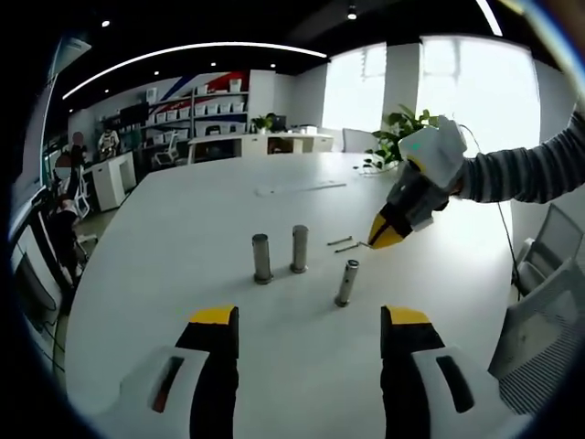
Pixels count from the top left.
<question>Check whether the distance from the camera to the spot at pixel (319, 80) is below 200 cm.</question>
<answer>no</answer>
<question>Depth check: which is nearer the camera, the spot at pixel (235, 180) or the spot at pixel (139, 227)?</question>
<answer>the spot at pixel (139, 227)</answer>
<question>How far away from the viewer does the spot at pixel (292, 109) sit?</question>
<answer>526.7 cm</answer>
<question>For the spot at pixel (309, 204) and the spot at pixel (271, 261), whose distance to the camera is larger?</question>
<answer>the spot at pixel (309, 204)</answer>
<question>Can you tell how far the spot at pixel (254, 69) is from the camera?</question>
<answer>411.5 cm</answer>
